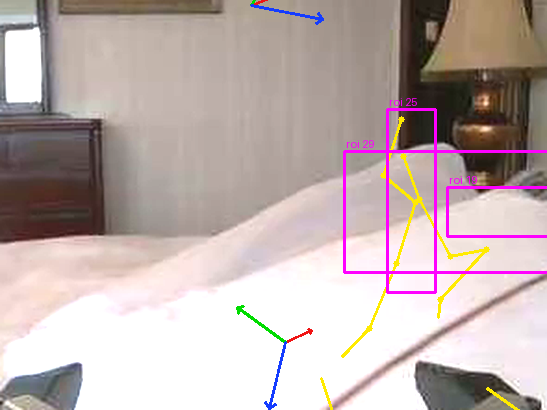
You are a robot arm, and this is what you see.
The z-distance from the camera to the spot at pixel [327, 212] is 76 centimetres.
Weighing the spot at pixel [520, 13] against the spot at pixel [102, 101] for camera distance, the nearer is the spot at pixel [520, 13].
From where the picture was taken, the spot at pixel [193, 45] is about 363 centimetres away.
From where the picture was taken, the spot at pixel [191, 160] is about 370 centimetres away.
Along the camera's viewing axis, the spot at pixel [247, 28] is 368 centimetres out.
